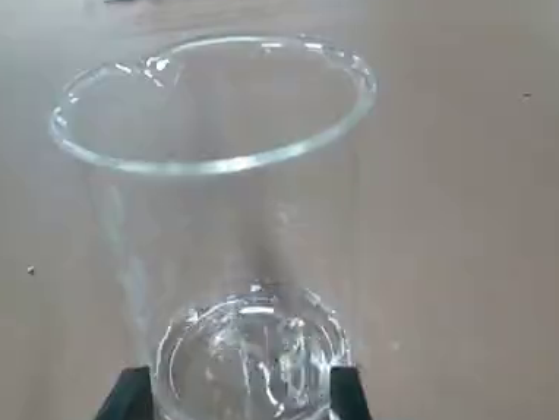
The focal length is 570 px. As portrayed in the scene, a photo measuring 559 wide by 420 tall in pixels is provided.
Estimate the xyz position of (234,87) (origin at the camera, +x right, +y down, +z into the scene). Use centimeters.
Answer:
(-1.5, -4.0, 18.4)

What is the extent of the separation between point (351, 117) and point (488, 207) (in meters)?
0.107

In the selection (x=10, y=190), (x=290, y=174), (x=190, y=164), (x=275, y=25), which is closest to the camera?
(x=190, y=164)

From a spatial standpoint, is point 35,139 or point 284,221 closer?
point 284,221

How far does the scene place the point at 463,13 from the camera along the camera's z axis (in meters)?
0.473

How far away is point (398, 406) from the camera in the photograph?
17.3cm

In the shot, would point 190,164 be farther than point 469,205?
No

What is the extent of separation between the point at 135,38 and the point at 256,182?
1.008ft

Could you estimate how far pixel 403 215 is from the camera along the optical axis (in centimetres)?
25.0

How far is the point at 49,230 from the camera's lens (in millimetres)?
262

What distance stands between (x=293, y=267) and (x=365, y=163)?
89mm

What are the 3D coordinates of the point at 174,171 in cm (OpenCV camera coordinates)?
(-3.3, -1.2, 17.8)

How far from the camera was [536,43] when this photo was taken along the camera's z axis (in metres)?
0.407

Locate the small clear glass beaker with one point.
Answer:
(223, 258)

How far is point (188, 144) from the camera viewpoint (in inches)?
7.46

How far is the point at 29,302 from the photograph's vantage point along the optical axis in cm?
22.2

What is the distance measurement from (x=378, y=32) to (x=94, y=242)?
0.301 metres

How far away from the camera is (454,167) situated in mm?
280
